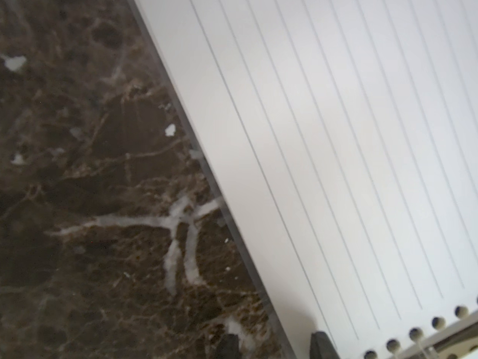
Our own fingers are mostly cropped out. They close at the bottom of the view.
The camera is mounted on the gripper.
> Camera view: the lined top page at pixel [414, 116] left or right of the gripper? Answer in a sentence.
The answer is right.
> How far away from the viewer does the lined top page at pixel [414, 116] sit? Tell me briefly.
Roughly 93 millimeters from the viewpoint.
